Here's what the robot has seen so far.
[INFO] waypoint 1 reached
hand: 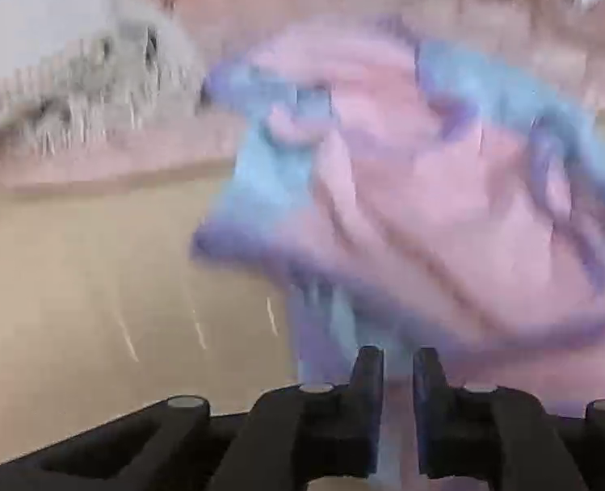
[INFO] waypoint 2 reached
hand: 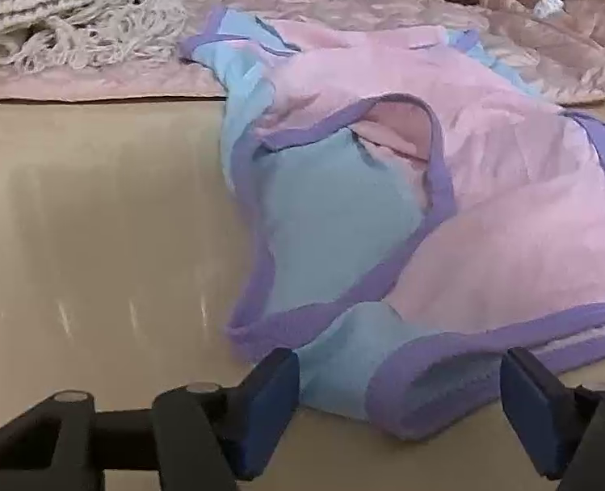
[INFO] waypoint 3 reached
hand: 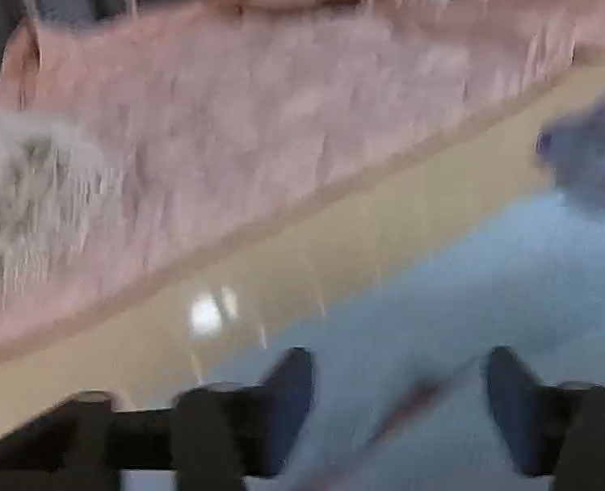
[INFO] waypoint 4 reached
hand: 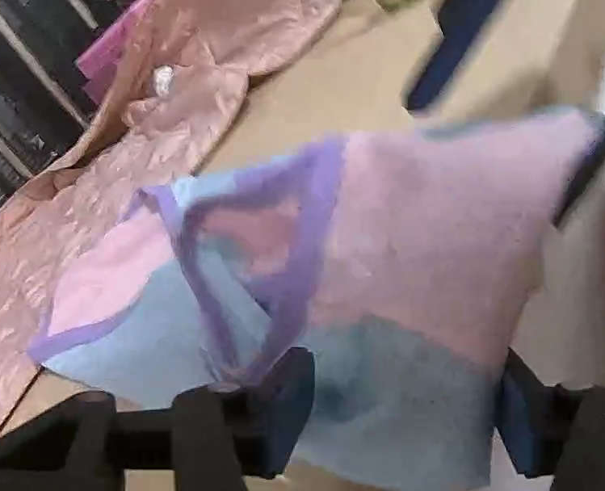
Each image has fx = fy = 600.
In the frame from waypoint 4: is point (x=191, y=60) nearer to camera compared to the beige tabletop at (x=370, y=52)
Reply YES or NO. NO
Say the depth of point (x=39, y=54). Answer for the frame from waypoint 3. approximately 66.6 cm
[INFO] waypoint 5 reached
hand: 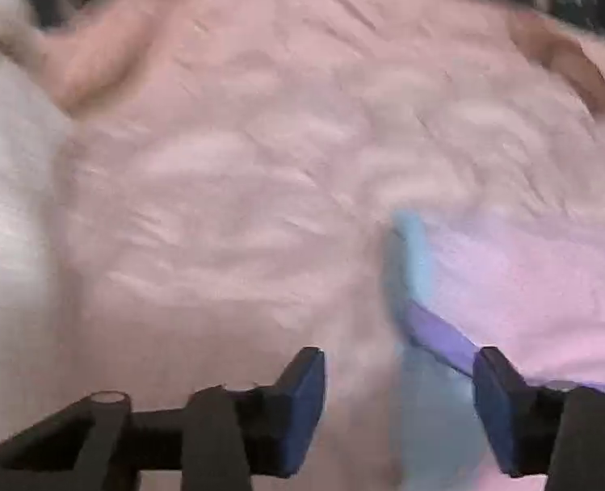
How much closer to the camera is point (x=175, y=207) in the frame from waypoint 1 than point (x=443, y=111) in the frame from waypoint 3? 7.2 cm
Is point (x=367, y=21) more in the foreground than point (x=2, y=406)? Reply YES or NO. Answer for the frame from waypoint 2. NO
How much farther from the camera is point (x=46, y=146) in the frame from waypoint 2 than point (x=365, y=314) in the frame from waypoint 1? 9.2 cm
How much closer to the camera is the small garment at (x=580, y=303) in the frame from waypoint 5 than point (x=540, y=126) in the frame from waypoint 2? 7.1 cm
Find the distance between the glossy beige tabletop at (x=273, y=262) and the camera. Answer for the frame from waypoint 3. approximately 32.3 cm
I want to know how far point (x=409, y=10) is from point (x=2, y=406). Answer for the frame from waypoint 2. approximately 61.5 cm
